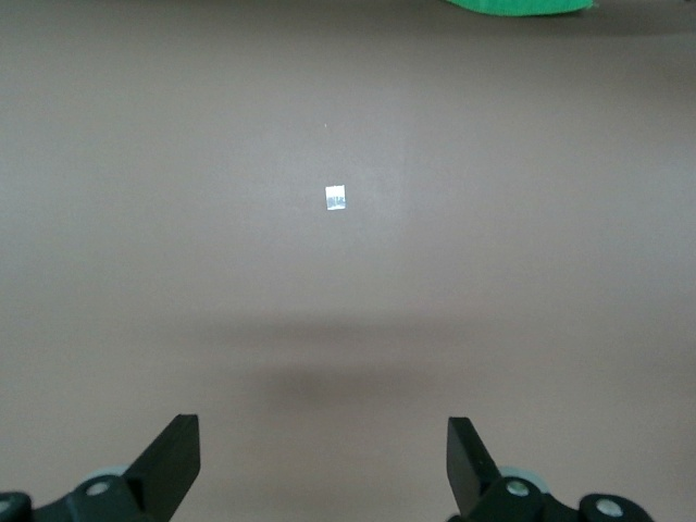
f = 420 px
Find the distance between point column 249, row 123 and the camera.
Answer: Roughly 0.539 meters from the viewpoint.
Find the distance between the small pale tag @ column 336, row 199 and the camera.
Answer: Roughly 0.551 meters from the viewpoint.
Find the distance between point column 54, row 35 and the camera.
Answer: Roughly 0.524 meters from the viewpoint.
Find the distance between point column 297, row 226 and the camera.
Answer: Roughly 0.553 meters from the viewpoint.
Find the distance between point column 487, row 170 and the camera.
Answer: Roughly 0.552 meters from the viewpoint.
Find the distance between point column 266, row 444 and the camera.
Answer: Roughly 0.577 meters from the viewpoint.
